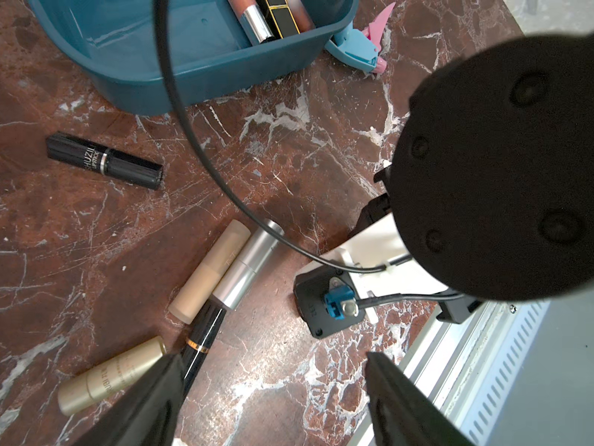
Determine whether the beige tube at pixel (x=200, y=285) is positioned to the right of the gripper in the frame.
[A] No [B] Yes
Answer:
[A] No
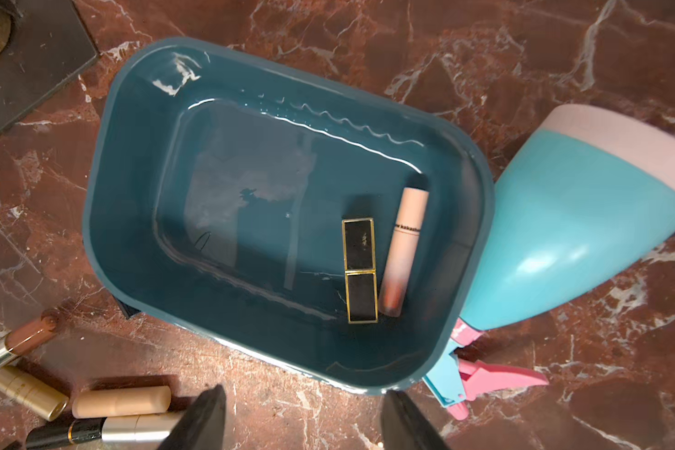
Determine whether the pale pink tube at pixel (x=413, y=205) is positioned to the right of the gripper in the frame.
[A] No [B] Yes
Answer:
[B] Yes
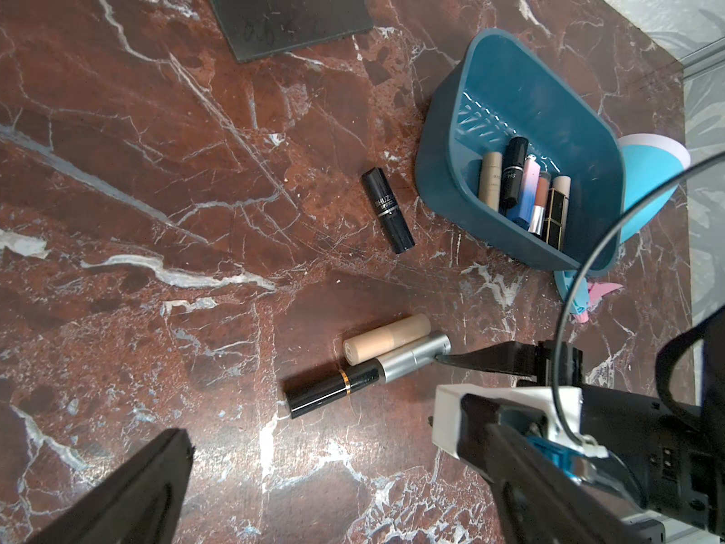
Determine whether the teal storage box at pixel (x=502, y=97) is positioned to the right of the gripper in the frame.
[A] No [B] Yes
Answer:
[B] Yes
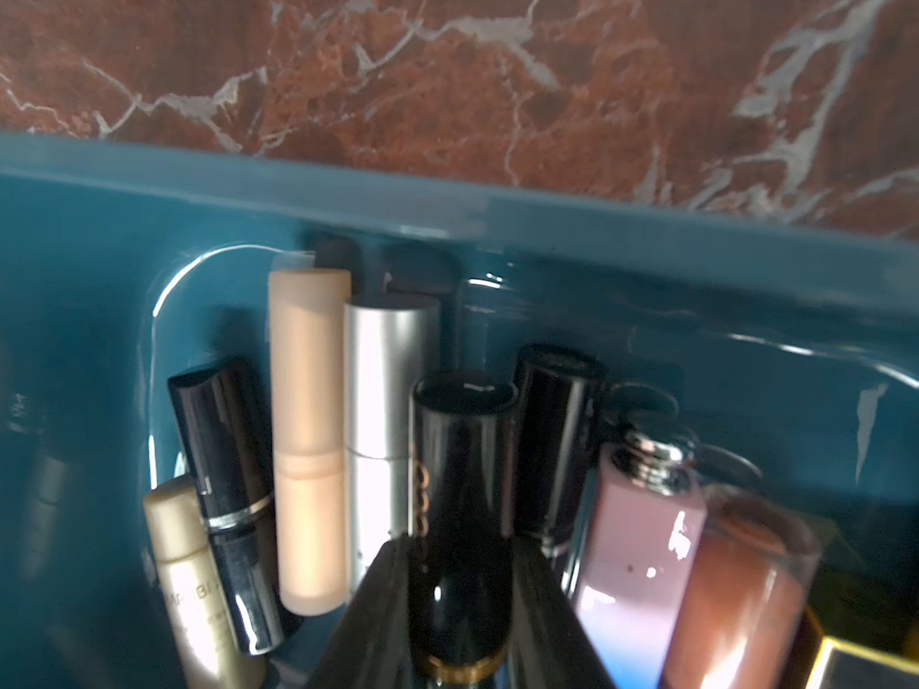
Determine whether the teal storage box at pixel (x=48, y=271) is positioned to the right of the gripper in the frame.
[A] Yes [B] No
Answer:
[B] No
